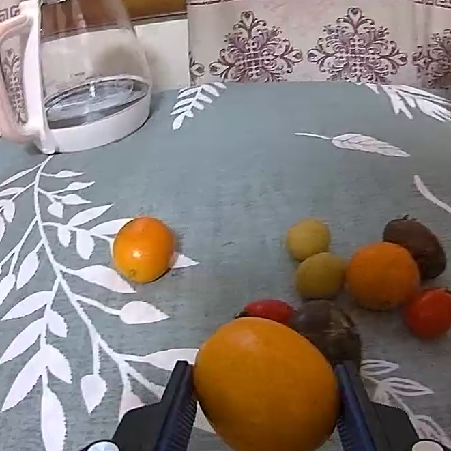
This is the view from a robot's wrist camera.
- the large orange at (264, 386) width (real): 0.042 m
- depth to the large orange at (264, 386): 0.102 m
- sensor-to-brown fruit at (408, 232) distance: 0.228 m
